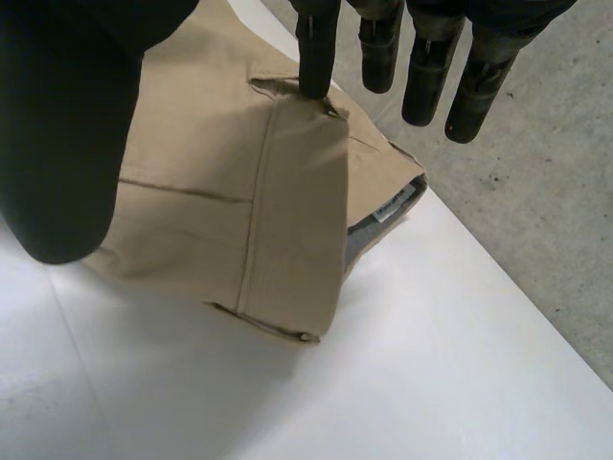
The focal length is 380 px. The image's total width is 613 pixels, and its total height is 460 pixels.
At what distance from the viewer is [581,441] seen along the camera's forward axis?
0.329m

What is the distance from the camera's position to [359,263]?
0.298m

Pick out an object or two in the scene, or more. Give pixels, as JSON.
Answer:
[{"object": "waistband", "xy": [288, 192]}, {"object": "small label", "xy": [392, 203]}]

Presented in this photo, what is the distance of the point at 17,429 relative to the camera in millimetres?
112

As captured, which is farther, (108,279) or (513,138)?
(513,138)

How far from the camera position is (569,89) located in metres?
0.478

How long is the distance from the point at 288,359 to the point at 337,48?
0.627 m

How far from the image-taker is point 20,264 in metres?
0.144

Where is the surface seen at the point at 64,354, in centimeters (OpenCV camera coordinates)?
(-8.5, 4.5, 13.3)

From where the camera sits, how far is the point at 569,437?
31.8 centimetres

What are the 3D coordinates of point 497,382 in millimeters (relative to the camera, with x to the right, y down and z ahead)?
(158, 127, 304)

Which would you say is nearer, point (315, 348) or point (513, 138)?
point (315, 348)

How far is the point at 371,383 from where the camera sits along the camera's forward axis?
8.42 inches

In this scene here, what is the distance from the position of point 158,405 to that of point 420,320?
21.1 cm

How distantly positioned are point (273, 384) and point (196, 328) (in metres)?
0.044

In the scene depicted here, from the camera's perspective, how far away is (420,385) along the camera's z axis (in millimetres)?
240

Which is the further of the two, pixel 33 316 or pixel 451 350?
pixel 451 350

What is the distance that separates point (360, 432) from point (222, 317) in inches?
3.51
